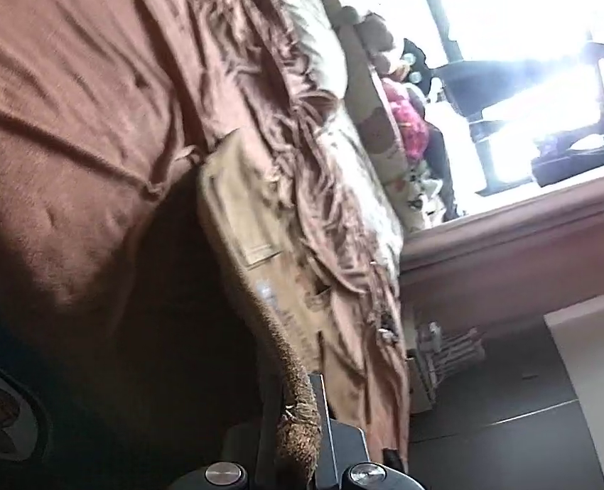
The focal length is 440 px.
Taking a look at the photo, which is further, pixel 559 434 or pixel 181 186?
pixel 559 434

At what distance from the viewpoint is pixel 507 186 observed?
2691 mm

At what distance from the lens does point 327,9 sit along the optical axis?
167.6 cm

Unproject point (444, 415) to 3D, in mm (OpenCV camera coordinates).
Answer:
(736, 863, 2018)

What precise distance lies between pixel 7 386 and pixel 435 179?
2156 mm

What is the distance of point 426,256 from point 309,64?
1.24m

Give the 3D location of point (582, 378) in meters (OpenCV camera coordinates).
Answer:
(1.459, 0.661, 1.835)

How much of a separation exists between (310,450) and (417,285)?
2152 millimetres

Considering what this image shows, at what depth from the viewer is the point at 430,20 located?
224.2 cm

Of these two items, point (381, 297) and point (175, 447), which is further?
point (381, 297)

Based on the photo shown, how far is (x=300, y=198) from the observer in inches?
34.79

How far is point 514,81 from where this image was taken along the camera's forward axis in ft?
6.74

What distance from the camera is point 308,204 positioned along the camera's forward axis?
2.999 feet

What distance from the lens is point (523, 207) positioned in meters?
2.00

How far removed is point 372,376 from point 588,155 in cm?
204.3

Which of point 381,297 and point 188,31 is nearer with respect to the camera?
point 188,31

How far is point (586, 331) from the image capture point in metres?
2.05

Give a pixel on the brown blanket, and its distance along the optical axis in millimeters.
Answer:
(24, 100), 263 millimeters

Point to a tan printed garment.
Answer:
(248,234)
